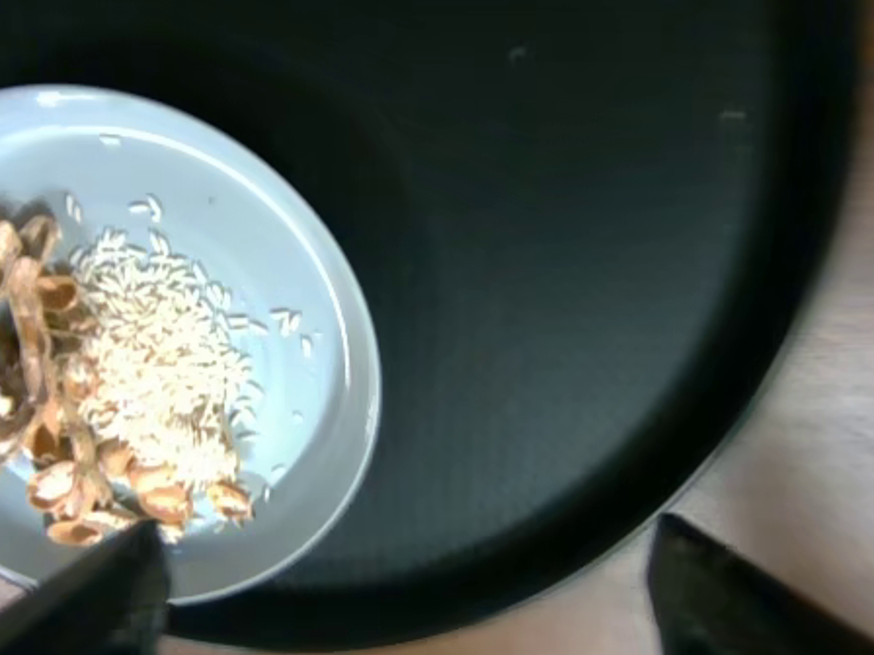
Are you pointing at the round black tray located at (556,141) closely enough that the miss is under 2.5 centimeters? no
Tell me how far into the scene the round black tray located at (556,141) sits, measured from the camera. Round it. around 21 centimeters
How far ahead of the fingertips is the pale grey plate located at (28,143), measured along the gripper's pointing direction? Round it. around 14 centimeters
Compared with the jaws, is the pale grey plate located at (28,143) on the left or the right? left
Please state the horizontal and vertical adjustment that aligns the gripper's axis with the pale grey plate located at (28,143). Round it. left: 12 centimeters, then up: 4 centimeters
